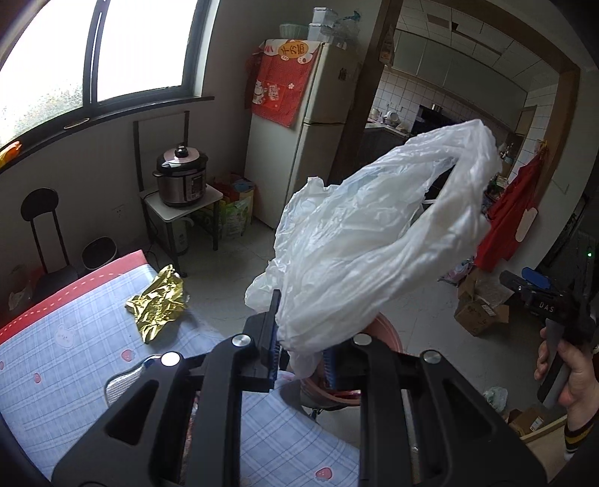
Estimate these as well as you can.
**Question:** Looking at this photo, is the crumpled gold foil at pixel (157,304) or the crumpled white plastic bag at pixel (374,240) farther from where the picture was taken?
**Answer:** crumpled gold foil

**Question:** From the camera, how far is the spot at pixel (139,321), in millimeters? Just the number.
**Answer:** 323

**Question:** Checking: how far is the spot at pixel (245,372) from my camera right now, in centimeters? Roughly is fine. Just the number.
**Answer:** 6

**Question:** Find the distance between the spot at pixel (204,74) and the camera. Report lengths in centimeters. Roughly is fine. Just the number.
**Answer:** 104

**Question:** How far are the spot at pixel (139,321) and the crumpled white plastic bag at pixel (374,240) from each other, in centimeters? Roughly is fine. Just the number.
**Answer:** 43

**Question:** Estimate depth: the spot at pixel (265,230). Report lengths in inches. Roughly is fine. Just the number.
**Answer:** 69

